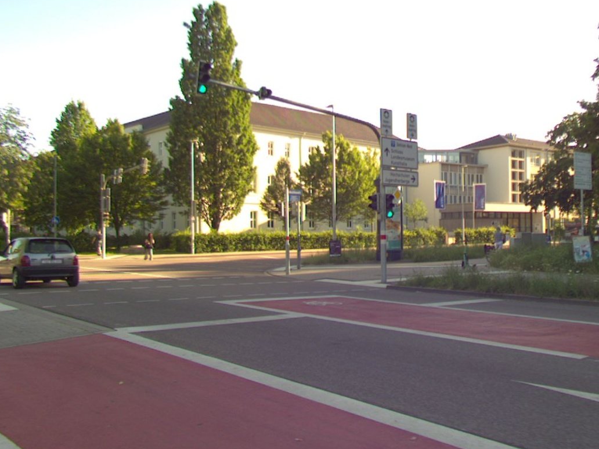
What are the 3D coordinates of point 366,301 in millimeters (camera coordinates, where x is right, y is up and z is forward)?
(1607, -1781, 13647)

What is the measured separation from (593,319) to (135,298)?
33.5 ft

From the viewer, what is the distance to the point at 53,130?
59.5 m

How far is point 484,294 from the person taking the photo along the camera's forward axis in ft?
48.7

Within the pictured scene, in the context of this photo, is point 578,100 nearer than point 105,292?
No

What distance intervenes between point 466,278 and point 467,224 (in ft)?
178

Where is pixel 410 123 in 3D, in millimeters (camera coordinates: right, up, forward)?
(3960, 3504, 20251)

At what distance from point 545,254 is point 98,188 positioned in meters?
38.7

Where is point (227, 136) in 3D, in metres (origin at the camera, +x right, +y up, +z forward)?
(-5.91, 7.26, 50.33)

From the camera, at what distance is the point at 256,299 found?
555 inches

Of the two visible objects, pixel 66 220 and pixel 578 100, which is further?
pixel 66 220

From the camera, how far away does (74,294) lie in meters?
15.5

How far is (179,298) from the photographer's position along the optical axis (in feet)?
47.6

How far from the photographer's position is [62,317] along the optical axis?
1076 cm

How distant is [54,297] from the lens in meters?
14.7

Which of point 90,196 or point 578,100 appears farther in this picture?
point 90,196

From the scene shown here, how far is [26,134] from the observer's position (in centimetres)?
4586

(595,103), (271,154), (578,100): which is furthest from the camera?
(271,154)

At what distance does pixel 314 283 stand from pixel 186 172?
109ft

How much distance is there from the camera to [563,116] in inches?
1637

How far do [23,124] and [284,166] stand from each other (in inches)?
865

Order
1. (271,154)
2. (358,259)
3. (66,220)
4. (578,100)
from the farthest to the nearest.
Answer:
(271,154)
(66,220)
(358,259)
(578,100)

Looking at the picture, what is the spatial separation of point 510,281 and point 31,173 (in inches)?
1520
